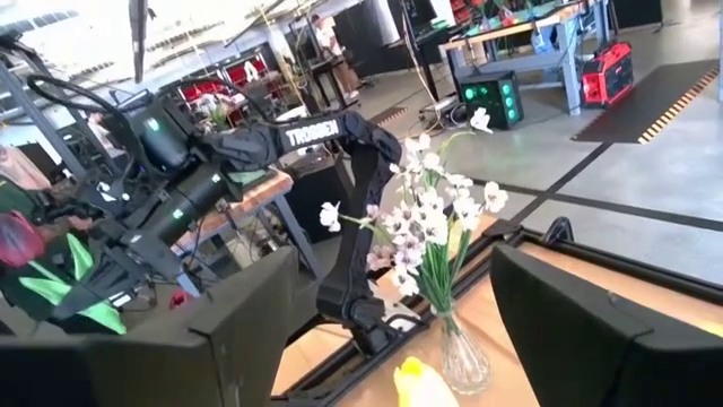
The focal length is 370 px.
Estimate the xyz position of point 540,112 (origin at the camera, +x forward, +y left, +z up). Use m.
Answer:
(3.338, -1.644, 0.802)

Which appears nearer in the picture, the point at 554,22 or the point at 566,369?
the point at 566,369

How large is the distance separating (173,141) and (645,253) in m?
1.927

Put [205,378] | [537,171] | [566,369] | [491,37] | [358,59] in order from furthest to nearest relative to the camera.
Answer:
[358,59], [491,37], [537,171], [566,369], [205,378]

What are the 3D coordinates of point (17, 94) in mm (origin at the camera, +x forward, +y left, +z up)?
(1396, 1303, 404)

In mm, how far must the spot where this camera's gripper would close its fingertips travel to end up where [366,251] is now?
486

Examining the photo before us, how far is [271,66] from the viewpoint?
492.1cm

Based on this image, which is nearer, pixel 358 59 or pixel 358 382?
pixel 358 382

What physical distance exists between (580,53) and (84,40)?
16.792ft

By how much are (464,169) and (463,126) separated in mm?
985

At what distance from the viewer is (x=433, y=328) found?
0.649 m

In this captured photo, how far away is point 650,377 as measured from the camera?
2.25 inches

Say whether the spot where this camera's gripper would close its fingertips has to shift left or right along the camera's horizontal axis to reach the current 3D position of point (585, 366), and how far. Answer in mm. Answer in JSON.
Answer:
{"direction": "right", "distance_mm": 33}

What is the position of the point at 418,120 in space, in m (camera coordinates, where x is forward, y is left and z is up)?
(4.483, -0.713, 0.975)

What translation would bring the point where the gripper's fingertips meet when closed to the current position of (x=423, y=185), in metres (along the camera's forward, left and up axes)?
(0.300, -0.059, 0.035)

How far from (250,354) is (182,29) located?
543.5 cm

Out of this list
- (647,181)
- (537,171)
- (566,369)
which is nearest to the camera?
(566,369)

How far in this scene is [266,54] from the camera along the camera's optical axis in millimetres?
4868

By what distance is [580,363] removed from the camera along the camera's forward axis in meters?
0.072

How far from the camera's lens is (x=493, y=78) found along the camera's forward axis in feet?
10.807

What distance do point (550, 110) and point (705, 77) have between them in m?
1.034

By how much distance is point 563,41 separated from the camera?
288.1 centimetres

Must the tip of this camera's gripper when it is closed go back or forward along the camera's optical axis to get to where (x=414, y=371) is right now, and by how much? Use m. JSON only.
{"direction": "forward", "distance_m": 0.100}

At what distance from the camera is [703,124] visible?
7.354 ft

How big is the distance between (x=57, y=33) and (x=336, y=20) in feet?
10.472

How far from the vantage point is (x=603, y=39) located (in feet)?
10.067

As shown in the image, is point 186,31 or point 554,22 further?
point 186,31
